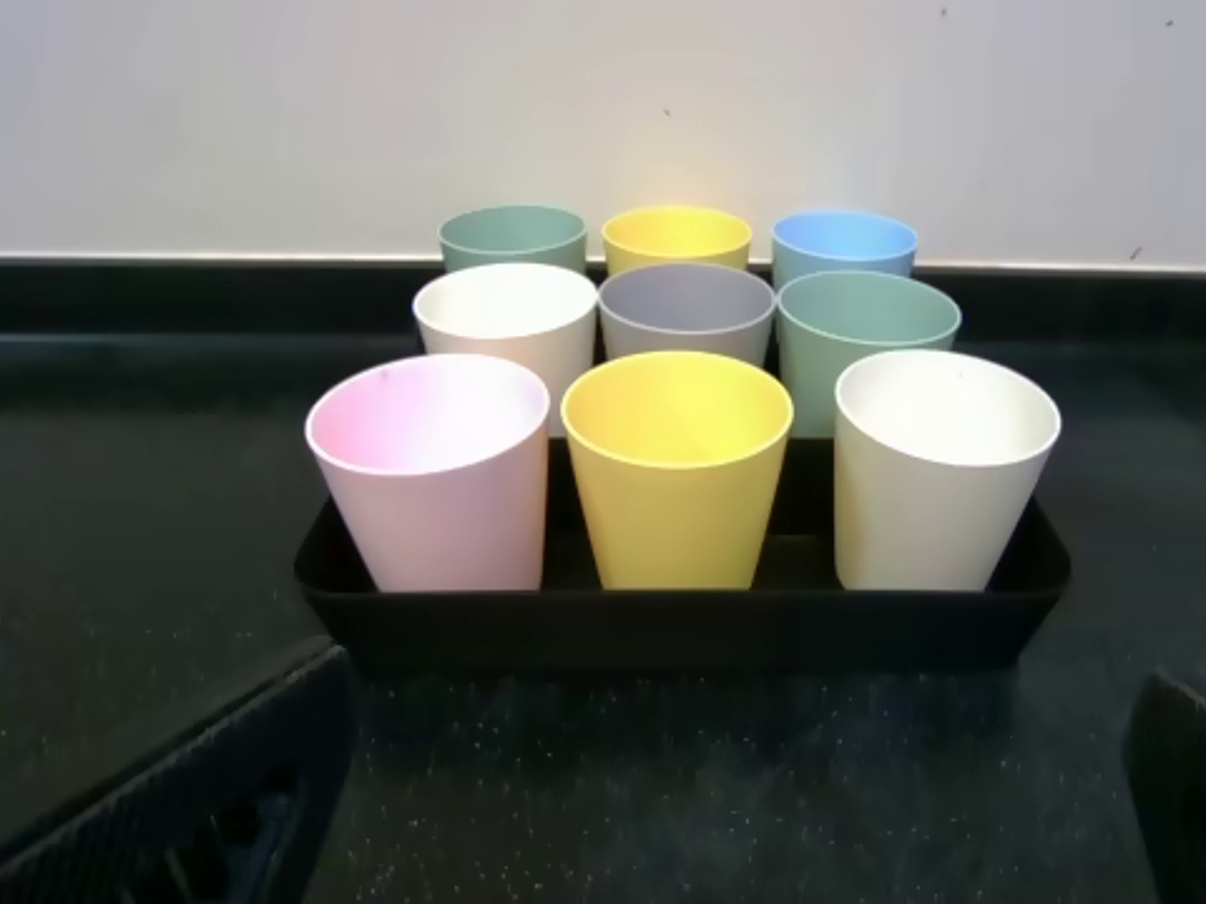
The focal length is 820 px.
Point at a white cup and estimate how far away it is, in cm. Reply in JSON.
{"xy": [948, 428], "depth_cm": 29.4}
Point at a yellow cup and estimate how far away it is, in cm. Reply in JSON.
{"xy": [679, 415], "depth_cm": 29.4}
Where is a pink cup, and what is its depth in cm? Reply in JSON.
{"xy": [428, 428], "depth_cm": 28.1}
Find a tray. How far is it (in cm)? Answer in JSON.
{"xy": [792, 626], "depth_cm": 26.5}
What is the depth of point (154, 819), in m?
0.06
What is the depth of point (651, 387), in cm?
28.8
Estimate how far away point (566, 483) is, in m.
0.33
